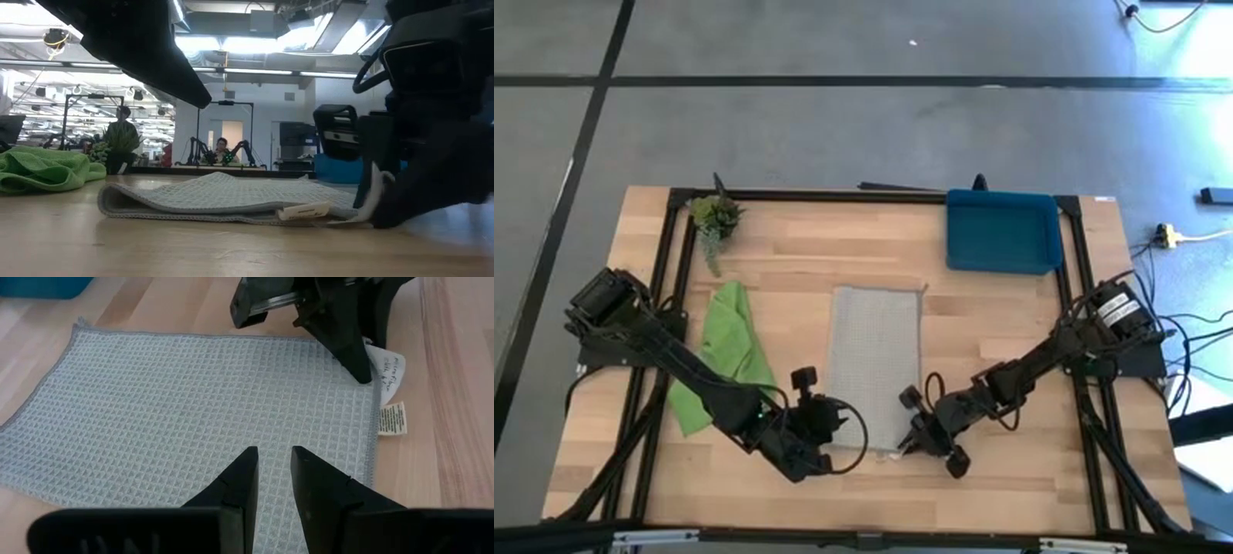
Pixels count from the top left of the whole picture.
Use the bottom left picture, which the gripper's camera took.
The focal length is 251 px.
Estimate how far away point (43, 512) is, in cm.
20.4
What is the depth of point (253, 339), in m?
0.259
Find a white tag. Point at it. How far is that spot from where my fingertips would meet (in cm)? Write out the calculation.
Where the fingertips would meet: pixel (272, 461), depth ≈ 11.0 cm
White tag: pixel (393, 420), depth ≈ 19.2 cm
Ahead = object depth - fingertip depth = 19.2 - 11.0 = 8.2 cm
Right of the fingertips ≈ 10.1 cm
Down from the fingertips ≈ -1.7 cm
Straight-line distance = √(ahead² + right² + down²) = √(8.2² + 10.1² + (-1.7)²) = 13.1 cm
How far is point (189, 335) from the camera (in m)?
0.278
